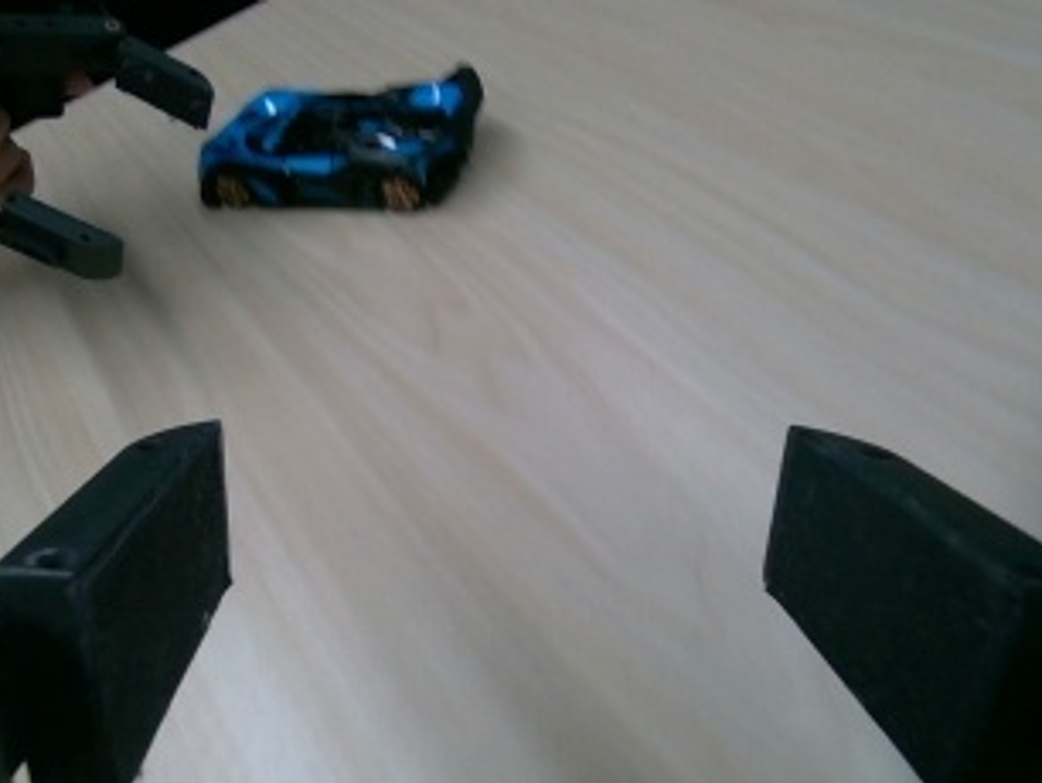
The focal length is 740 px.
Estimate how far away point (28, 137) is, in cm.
45.8
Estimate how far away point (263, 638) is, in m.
0.235
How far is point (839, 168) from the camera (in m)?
0.295
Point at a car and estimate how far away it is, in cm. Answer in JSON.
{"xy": [311, 148], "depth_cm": 33.6}
